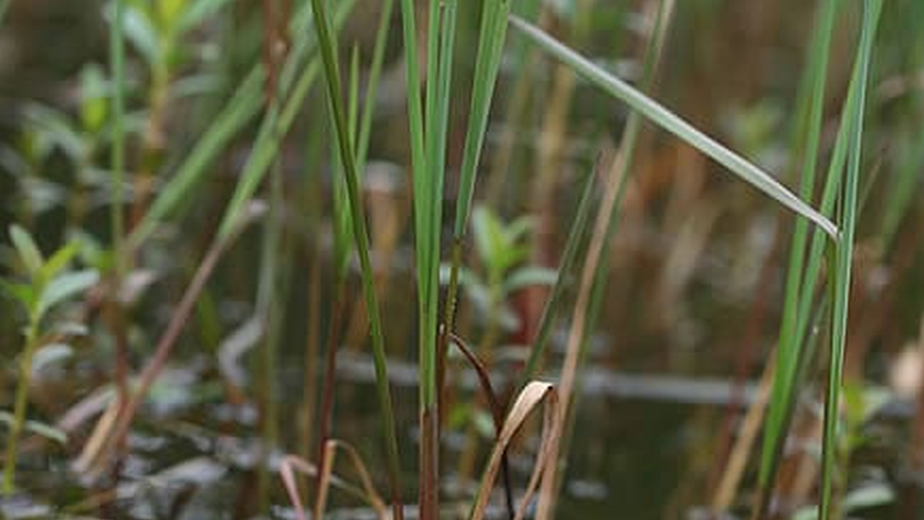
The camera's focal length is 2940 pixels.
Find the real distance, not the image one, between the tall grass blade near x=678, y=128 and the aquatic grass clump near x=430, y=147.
Around 0.10 meters.

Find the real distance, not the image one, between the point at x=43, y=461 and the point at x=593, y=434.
Around 0.34 meters.

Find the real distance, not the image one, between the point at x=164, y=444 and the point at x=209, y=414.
Around 0.06 meters.

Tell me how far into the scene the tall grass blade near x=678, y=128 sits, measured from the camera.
Around 1.16 meters.

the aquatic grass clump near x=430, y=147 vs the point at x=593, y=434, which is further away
The point at x=593, y=434.

